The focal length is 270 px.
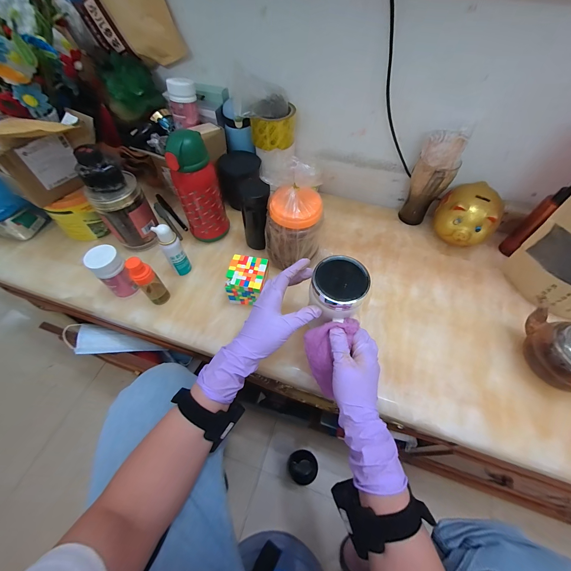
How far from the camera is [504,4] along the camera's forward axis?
0.36 metres

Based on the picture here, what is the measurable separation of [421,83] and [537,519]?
1.05m

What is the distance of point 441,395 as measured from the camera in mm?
400

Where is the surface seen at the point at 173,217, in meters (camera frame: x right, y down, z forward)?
(-0.256, -0.155, 0.606)

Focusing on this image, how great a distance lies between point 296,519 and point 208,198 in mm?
812

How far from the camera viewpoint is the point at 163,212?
62.0 cm

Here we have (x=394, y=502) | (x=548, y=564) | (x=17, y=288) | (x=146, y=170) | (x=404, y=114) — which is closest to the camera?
(x=394, y=502)

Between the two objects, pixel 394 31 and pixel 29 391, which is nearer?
pixel 394 31

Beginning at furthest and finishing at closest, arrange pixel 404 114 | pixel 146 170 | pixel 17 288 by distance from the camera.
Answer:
pixel 146 170, pixel 17 288, pixel 404 114

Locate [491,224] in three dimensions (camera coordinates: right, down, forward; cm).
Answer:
(38.0, -11.3, 48.9)

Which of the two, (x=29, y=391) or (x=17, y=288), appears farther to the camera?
(x=29, y=391)

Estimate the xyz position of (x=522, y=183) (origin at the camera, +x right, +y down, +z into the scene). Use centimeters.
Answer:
(47.6, -20.4, 53.4)

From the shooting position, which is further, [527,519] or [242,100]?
[527,519]

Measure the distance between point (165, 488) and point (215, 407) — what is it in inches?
3.68

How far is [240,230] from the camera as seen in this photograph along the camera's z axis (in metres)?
0.59

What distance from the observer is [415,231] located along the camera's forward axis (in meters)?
0.59

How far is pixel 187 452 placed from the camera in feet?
1.00

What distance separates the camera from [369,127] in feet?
1.77

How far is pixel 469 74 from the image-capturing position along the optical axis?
430mm

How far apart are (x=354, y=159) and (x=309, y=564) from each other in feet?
3.12

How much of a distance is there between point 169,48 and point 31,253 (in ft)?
1.67

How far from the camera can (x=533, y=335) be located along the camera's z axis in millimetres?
410

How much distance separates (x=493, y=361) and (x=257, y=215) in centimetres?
46.9
